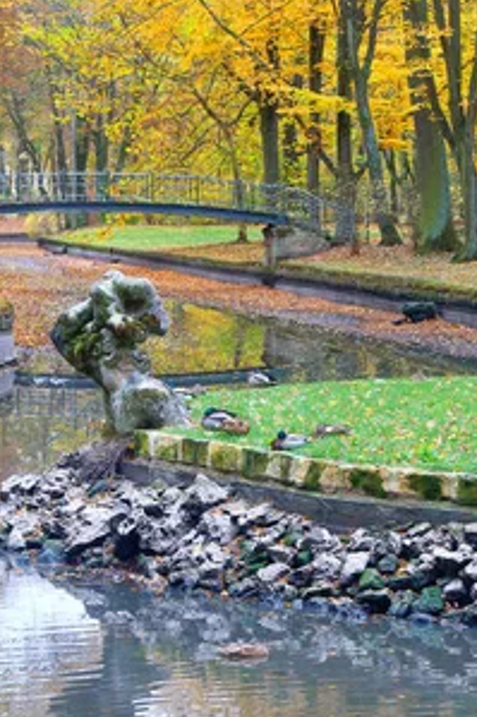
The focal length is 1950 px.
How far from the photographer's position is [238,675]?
1102 cm

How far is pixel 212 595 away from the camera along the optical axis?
13.1m

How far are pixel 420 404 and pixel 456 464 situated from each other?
3076mm

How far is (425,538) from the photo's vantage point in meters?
12.6

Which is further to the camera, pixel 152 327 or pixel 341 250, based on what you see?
pixel 341 250

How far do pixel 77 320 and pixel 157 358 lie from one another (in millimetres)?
13146

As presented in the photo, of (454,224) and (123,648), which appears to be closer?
(123,648)

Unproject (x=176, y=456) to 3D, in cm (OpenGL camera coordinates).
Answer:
(-48, -76, -1513)

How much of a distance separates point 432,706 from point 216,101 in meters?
43.2

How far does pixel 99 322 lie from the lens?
1633 cm

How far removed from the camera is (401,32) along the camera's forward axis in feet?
144

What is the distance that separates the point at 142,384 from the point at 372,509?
336cm

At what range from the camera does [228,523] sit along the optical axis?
44.6 ft

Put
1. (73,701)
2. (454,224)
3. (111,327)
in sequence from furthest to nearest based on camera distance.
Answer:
(454,224)
(111,327)
(73,701)

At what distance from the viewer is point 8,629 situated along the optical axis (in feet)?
39.9

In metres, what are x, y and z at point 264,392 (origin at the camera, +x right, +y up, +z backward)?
(0.25, -0.31, -18.25)

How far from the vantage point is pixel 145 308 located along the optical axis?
16456mm

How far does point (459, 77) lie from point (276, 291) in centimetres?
817

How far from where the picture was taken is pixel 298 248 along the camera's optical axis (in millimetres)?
47966

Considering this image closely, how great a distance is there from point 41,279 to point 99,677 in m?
36.7

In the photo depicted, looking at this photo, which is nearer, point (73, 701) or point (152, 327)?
point (73, 701)

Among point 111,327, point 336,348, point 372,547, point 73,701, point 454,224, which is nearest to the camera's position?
point 73,701

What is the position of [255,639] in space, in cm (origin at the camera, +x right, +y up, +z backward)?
(10, -172, -1191)
